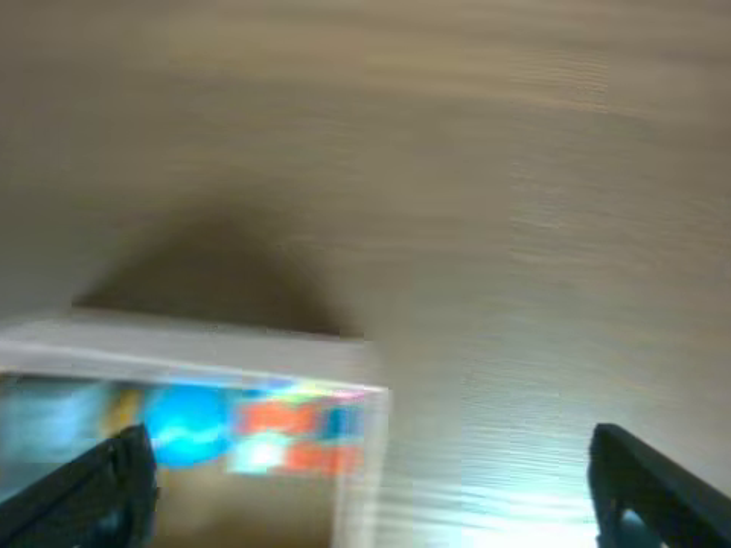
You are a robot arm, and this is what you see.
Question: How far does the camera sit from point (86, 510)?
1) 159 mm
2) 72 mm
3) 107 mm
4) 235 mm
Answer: 2

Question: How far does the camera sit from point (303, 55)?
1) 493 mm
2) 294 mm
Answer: 2

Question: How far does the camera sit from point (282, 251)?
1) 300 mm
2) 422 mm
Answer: 1

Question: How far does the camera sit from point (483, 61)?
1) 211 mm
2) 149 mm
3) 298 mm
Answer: 3

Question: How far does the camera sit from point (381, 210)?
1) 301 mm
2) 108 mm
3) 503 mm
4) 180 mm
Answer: 1

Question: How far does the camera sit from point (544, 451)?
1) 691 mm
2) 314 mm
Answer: 2

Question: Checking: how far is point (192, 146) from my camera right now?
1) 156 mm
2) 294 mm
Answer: 2

